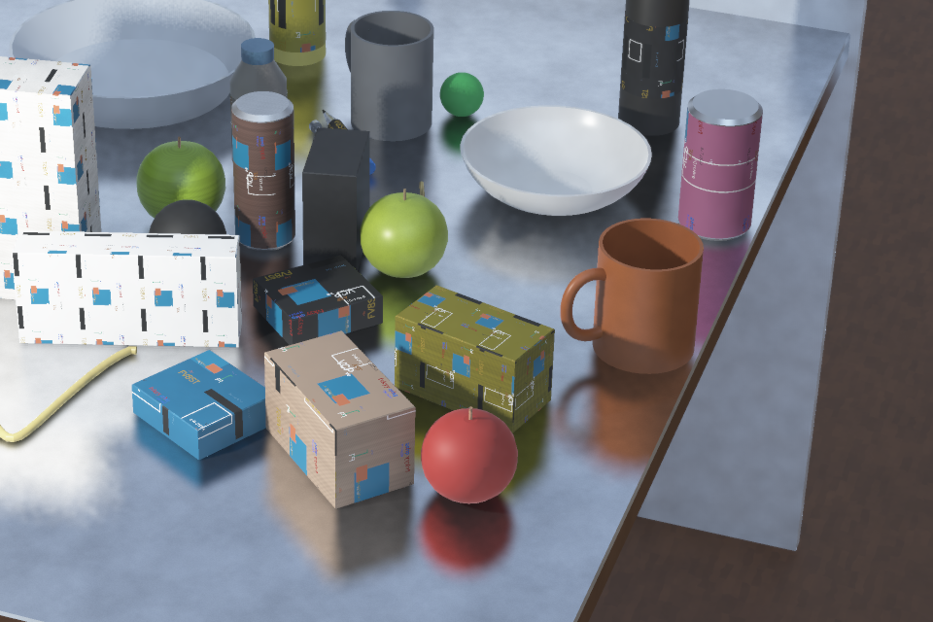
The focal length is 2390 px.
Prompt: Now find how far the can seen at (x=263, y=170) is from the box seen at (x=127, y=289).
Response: about 0.6 ft

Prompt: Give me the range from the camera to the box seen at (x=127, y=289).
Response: about 6.3 ft

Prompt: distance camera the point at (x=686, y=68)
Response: about 8.0 ft

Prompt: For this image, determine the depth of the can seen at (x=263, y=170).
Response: about 6.7 ft

